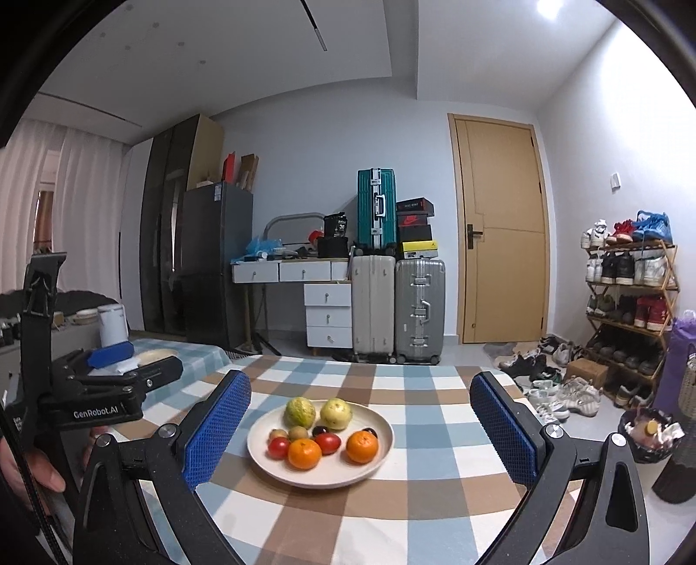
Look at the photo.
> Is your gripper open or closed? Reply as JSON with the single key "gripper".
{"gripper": "open"}
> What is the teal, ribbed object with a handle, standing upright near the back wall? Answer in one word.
Suitcase
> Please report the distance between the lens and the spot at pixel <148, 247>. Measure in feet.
7.4
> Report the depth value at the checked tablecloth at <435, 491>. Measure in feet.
0.8
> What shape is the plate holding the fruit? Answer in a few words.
Round and shallow
